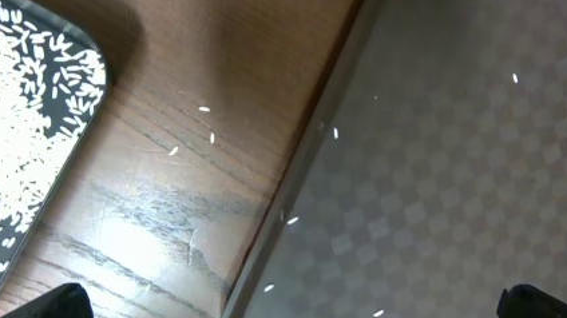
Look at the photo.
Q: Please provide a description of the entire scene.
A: A dark container holding many small white grains, which resemble rice, is partly visible on a brown wooden surface. A grey-brown area with a checkered pattern and a raised edge occupies the other side of the view. A few loose grains are scattered across both surfaces, and dark gripper tips appear at the lower corners.
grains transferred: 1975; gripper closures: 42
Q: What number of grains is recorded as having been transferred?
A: 1975 grains
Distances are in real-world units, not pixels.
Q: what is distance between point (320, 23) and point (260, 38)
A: Roughly 3.5 cm.
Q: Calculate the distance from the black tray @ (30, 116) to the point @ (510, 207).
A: About 28.6 cm.
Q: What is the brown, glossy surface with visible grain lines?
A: It is a wooden surface, such as a tabletop.
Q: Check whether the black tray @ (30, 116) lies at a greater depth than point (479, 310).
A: No
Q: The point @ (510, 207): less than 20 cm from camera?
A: No
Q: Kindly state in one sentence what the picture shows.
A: The picture shows a close view of white, rice-like grains in a dark container and scattered over a wooden surface and an adjoining checkered surface.
